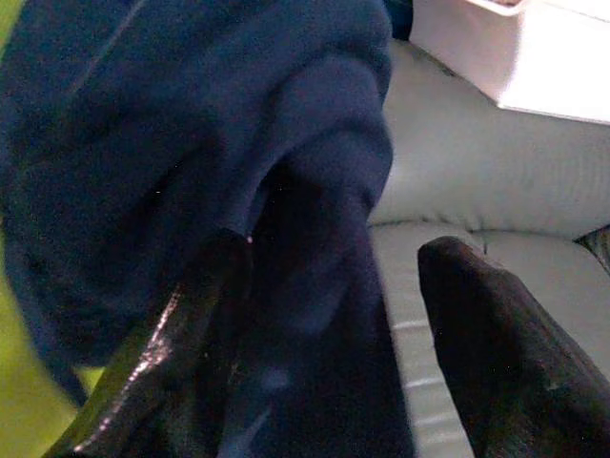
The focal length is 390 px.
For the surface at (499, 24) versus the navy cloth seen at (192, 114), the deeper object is the surface at (499, 24).
